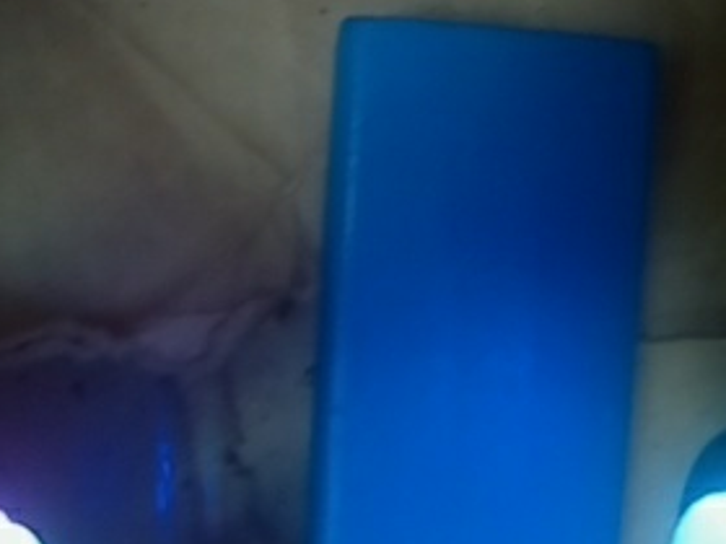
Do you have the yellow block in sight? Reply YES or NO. NO
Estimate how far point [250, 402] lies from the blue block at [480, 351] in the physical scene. The distance from the blue block at [480, 351] to point [250, 402] is 3.0 cm.
